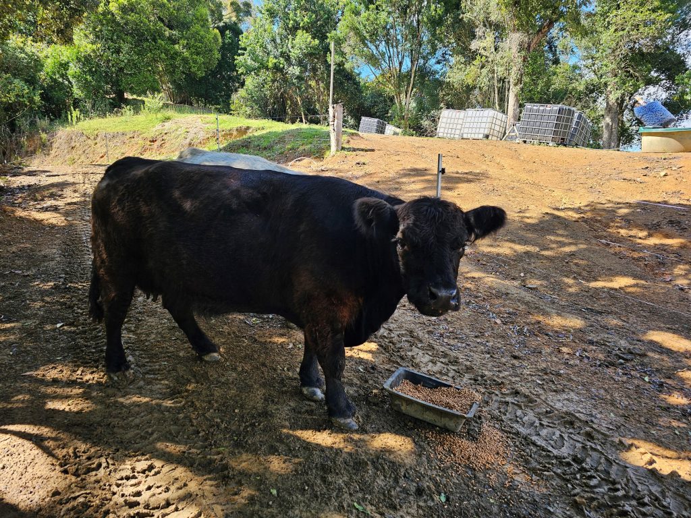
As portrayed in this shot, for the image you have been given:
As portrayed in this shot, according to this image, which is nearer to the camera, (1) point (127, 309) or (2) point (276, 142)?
(1) point (127, 309)

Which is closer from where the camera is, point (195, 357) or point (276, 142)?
point (195, 357)

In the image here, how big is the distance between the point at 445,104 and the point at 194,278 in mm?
38461

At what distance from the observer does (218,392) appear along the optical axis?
4027 millimetres

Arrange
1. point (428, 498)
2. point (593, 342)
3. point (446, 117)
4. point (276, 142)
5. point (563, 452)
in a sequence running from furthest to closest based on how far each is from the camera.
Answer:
1. point (446, 117)
2. point (276, 142)
3. point (593, 342)
4. point (563, 452)
5. point (428, 498)

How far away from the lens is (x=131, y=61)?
109 feet

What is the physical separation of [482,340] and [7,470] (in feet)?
16.8

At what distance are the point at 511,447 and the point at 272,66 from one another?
38.2m

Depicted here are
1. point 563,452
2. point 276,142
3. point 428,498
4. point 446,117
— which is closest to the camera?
point 428,498

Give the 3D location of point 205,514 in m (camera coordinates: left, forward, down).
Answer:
(0.94, 2.78, 1.71)

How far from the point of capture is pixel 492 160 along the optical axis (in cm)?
1727

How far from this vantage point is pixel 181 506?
2830 millimetres

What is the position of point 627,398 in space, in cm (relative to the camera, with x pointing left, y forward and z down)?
(-318, 466, 158)

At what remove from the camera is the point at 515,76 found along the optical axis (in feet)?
85.7

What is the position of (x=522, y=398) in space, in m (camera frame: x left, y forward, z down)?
(-1.92, 4.49, 1.51)

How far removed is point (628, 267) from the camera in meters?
9.02

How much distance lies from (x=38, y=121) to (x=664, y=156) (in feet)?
123

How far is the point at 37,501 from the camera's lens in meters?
2.74

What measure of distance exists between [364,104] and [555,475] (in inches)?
1719

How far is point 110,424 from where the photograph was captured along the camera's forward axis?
3.47 metres

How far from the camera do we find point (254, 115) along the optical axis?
39.4 m

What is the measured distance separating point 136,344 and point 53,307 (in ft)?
4.89

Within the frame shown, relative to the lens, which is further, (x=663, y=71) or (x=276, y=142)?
(x=663, y=71)
